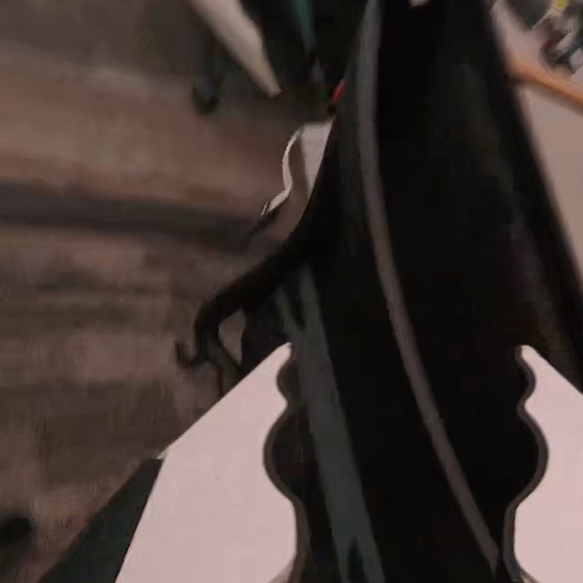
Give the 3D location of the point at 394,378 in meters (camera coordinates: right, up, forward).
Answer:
(0.059, -0.049, 0.272)

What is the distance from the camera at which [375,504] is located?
0.373 metres

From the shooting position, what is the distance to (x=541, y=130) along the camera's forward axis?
1007 mm

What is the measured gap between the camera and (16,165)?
1238 mm

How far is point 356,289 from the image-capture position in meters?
0.308

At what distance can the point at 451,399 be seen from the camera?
0.265 metres

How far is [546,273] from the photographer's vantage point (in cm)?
22.1

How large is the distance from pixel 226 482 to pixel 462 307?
0.690 ft

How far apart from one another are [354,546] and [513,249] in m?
0.326

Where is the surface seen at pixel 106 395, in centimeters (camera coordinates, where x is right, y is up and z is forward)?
(-34.8, -21.8, 106.9)

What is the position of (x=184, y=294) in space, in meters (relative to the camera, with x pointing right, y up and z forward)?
(-0.225, -0.024, 1.250)

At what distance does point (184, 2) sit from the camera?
1.699m

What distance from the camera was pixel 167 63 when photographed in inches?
61.58

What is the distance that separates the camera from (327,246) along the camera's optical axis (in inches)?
14.47
